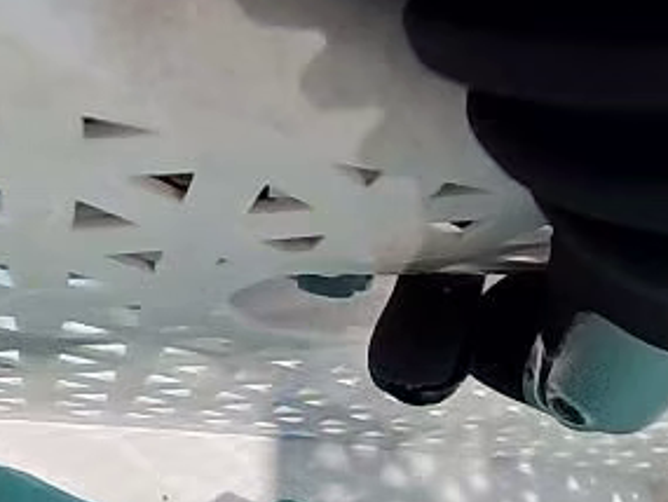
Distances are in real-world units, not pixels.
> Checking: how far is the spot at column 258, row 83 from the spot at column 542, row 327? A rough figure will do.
Roughly 5 cm.
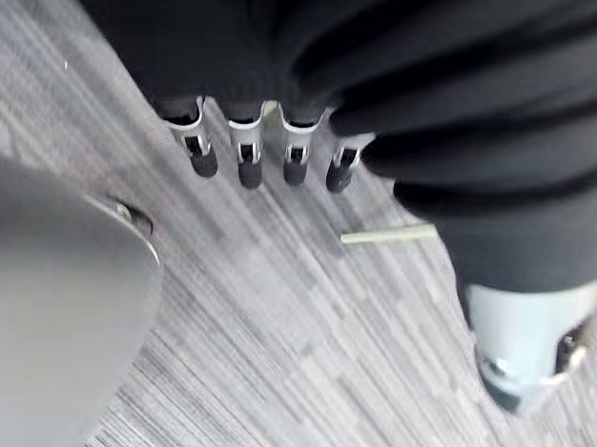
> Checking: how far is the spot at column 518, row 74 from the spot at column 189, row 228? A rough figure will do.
Roughly 57 cm.
